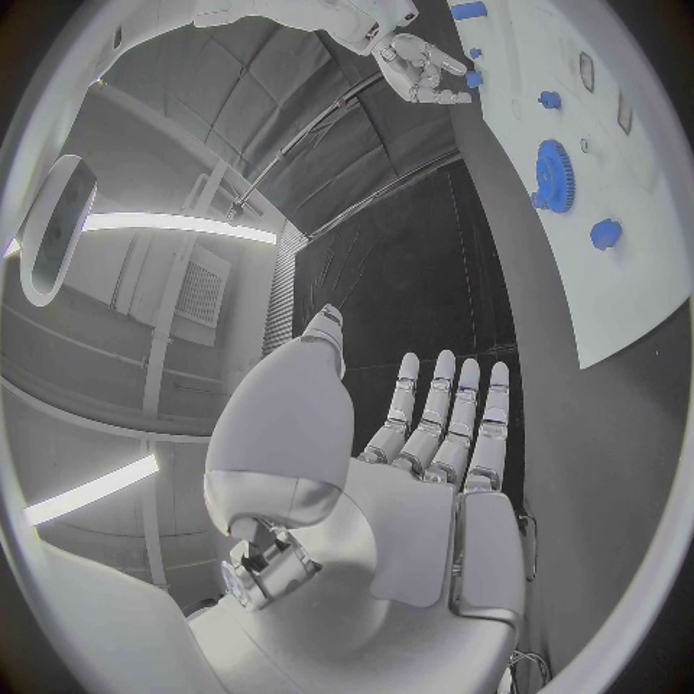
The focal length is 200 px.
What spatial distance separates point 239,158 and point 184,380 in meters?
2.049

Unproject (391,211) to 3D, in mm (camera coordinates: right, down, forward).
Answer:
(239, -617, 1001)

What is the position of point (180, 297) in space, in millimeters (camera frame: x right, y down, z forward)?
(-1966, -476, 1784)

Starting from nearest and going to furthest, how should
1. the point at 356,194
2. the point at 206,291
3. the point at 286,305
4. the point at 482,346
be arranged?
the point at 482,346 → the point at 356,194 → the point at 286,305 → the point at 206,291

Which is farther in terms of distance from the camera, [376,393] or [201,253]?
[201,253]

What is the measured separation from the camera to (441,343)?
2.414 feet

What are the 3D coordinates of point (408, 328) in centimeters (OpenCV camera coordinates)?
(26.4, -6.8, 84.6)

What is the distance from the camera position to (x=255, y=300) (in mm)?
2086

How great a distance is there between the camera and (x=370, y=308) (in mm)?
1004

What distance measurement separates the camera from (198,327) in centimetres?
197.3

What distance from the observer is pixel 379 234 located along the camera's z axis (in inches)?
40.68

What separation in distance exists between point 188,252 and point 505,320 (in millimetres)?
2621

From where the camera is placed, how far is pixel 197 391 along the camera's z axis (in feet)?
6.534

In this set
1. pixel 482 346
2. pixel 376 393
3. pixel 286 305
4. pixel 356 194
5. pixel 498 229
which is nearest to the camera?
pixel 498 229

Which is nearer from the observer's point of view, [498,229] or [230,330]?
[498,229]

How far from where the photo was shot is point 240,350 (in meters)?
2.106

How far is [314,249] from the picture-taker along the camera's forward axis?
1.454 meters

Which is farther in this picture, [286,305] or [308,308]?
[286,305]

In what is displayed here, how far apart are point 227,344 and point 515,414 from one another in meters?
2.590

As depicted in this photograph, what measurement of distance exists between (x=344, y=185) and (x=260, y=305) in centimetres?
141.4

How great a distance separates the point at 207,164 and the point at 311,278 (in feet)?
7.466

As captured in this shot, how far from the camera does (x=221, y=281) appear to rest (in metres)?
2.104

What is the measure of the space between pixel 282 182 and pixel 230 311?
4.828 feet
